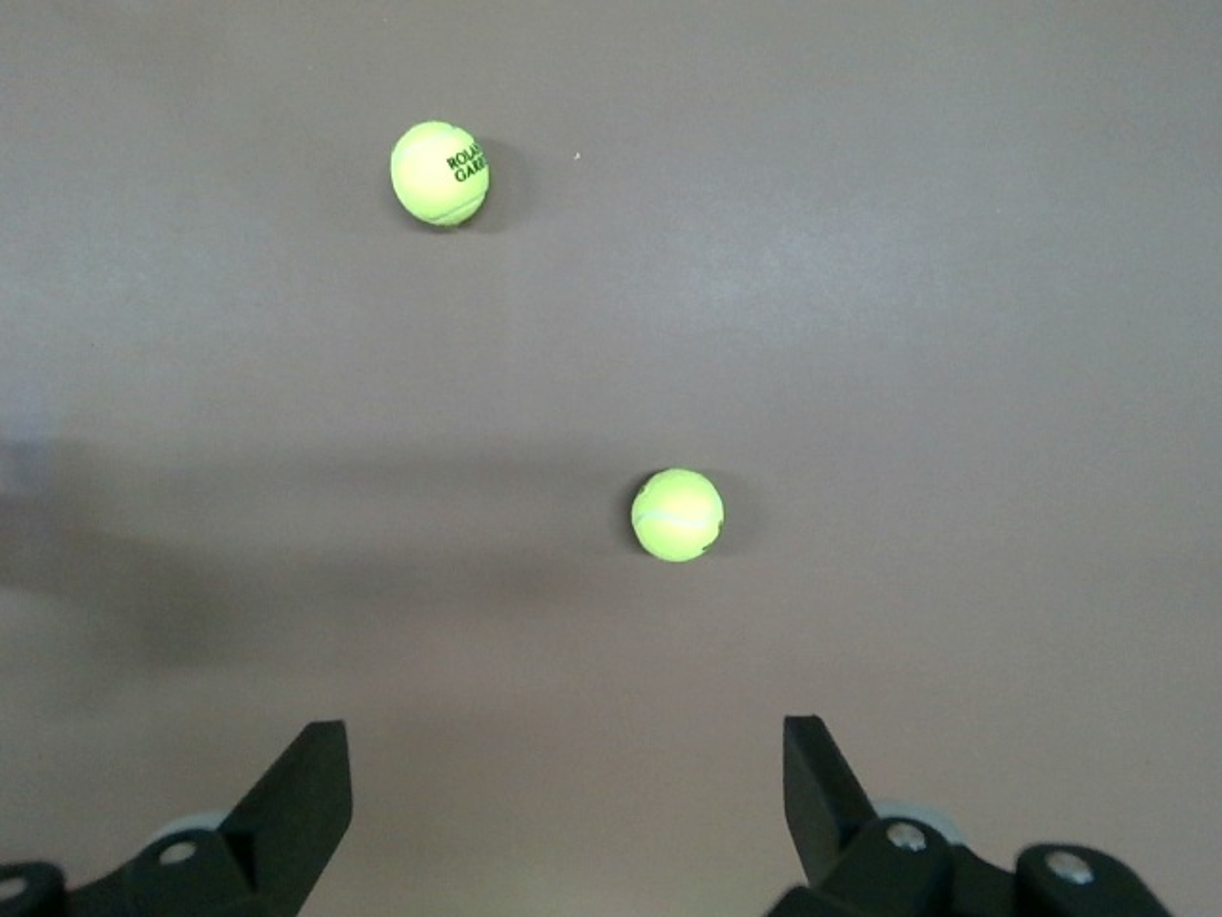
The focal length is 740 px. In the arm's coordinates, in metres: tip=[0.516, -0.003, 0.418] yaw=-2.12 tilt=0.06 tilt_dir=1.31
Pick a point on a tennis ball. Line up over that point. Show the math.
Tennis ball: pixel (440, 167)
Spot straight below the gripper: (629, 464)
Offset right in the image ~ -0.123 m
Offset up in the image ~ 0.213 m
Image right, in the arm's axes = (cos(yaw), sin(yaw)) = (cos(-2.12), sin(-2.12)) = (-0.522, -0.853)
Image up, in the arm's axes = (-sin(yaw), cos(yaw)) = (0.853, -0.522)
Move = offset right * image right + offset up * image up = -0.123 * (-0.522, -0.853) + 0.213 * (0.853, -0.522) = (0.246, -0.006) m
New position = tip + move = (0.516, -0.003) + (0.246, -0.006) = (0.762, -0.009) m
Distance to move = sqrt(0.246**2 + (-0.006)**2) = 0.246 m
Lined up already (within 0.02 m)? 0.246 >= 0.02, so no
